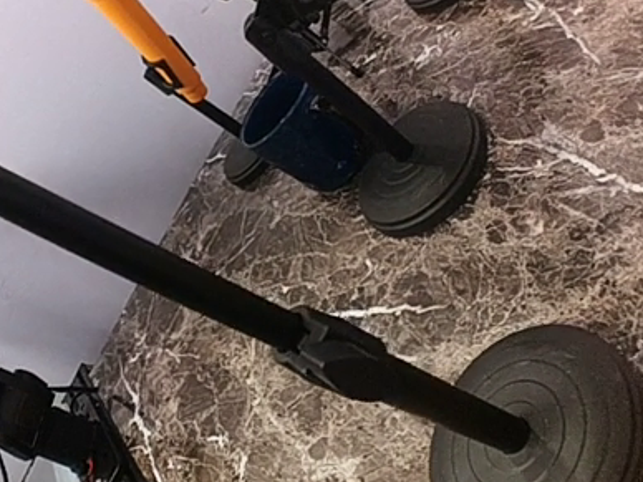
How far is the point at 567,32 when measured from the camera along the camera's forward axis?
1.190 ft

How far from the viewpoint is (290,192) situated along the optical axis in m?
0.55

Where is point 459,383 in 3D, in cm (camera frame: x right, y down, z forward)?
(7.0, 6.9, 27.0)

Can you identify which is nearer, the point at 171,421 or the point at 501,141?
the point at 501,141

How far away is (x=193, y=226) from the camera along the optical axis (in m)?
0.71

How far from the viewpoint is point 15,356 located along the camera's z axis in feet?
2.35

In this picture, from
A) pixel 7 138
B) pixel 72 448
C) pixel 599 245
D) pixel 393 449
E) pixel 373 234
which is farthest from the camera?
pixel 7 138

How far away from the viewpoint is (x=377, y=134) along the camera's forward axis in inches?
15.08

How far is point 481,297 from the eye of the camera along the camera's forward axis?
0.32 meters

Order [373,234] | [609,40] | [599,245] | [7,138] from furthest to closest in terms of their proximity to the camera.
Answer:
1. [7,138]
2. [373,234]
3. [609,40]
4. [599,245]

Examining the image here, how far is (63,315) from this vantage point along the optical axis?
748 millimetres

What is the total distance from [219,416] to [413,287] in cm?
20.3

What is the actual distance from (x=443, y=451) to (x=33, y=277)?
0.65 metres

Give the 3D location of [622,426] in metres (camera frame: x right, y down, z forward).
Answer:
(0.125, 0.073, 0.203)

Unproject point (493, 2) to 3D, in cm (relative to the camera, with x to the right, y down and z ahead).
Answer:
(15.2, -20.3, 44.7)

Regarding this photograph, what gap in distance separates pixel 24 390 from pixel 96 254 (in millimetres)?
477

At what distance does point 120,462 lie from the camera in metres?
0.52

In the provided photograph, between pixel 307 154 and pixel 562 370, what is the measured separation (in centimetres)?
28.2

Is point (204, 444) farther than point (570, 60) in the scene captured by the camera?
Yes

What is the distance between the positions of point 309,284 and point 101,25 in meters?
0.55

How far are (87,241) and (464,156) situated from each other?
277 millimetres

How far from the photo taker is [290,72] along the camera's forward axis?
34.6 cm

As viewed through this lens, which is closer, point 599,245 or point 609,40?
point 599,245
